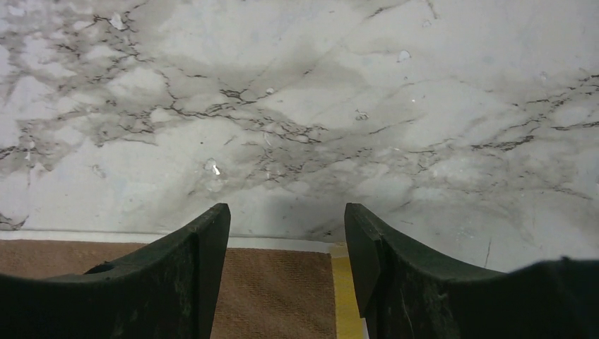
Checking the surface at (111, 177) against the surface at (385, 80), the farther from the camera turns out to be the surface at (111, 177).
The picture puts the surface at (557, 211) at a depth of 6 inches.
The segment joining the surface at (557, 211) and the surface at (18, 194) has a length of 14 inches.
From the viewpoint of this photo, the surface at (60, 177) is 9 inches away.
